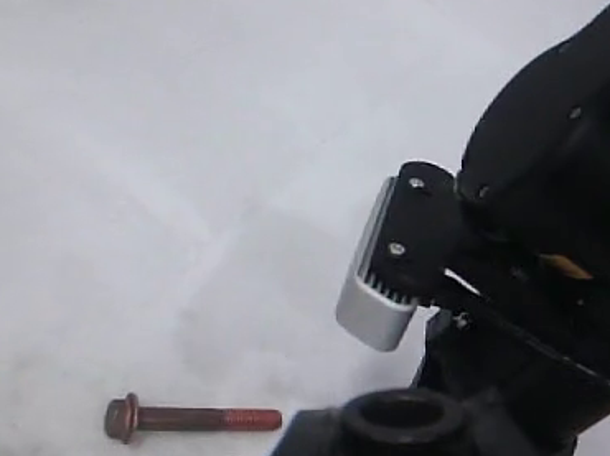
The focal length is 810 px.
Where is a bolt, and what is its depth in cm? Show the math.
Location: (124, 417)
Edges: (105, 419), (252, 408)
Size in the image = sqrt((252 - 105)**2 + (419 - 408)**2) = 147 px
Actual size ~ 6.0 cm
Depth = focal length * actual size / size in the image = 810 * 6.0 / 147 = 33.1 cm
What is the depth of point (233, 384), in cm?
36.4
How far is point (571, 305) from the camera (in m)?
0.27
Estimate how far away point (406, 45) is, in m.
0.63
